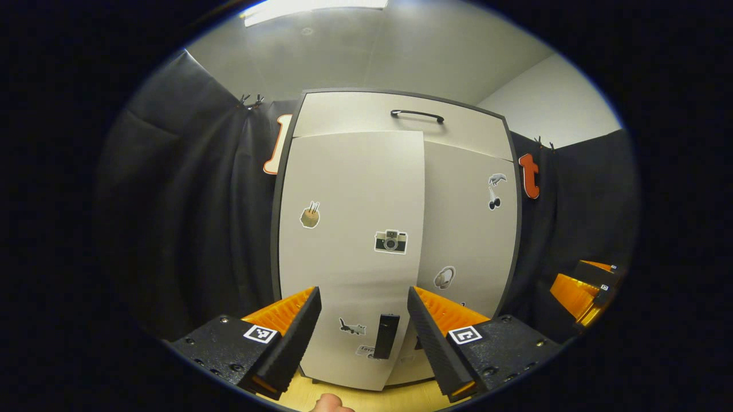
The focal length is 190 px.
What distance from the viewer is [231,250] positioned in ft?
1.921

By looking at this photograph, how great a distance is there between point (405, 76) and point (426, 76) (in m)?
0.199

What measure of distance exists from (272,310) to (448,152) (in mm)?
359

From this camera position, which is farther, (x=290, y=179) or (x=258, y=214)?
(x=258, y=214)

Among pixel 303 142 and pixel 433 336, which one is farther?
pixel 303 142

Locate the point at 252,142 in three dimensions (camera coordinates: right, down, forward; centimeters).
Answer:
(-50.4, -33.7, 64.9)

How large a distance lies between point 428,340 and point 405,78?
193.6 centimetres

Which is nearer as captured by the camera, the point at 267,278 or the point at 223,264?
the point at 223,264

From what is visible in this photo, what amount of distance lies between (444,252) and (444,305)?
0.674 ft

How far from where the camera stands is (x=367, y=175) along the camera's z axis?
250 mm

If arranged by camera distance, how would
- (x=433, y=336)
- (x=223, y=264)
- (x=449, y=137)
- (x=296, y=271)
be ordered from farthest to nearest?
(x=223, y=264)
(x=449, y=137)
(x=296, y=271)
(x=433, y=336)

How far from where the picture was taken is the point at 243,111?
0.600m

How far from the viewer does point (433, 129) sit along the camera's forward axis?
1.042 feet

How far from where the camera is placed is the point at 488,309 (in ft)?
0.919

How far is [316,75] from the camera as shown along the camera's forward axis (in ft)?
4.139

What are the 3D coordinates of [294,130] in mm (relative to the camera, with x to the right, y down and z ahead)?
(-144, -179, 317)

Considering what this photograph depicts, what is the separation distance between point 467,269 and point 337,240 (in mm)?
244

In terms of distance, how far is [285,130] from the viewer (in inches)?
25.25

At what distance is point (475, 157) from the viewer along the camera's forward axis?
0.303 metres

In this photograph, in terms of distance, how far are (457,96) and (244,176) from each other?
2.003m

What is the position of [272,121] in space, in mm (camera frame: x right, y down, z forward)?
(-414, -440, 648)

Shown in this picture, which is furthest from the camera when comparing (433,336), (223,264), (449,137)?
(223,264)

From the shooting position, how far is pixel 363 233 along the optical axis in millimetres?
246
